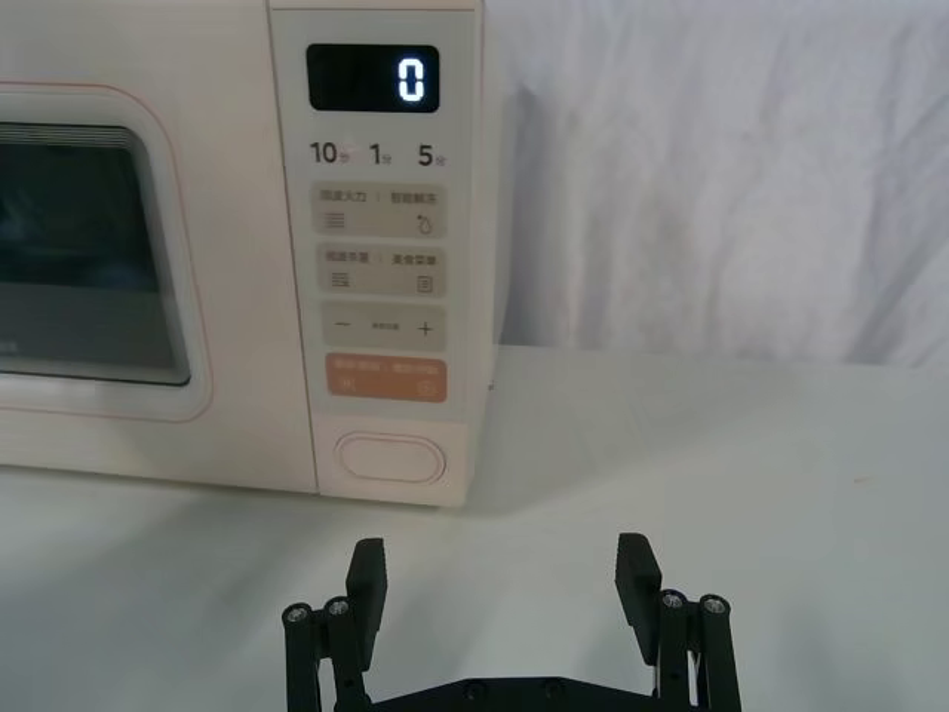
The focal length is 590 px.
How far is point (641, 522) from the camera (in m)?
0.325
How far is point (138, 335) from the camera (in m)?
0.292
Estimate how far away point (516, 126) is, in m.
0.541
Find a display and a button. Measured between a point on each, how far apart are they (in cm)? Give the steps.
Display: at (353, 77), depth ≈ 22.7 cm
Button: at (371, 456), depth ≈ 30.1 cm
Offset across the image ≈ 16.0 cm
Depth offset = 30.1 - 22.7 = 7.4 cm
Distance = √(offset across the image² + depth offset²) = √(16.0² + 7.4²) = 17.6 cm
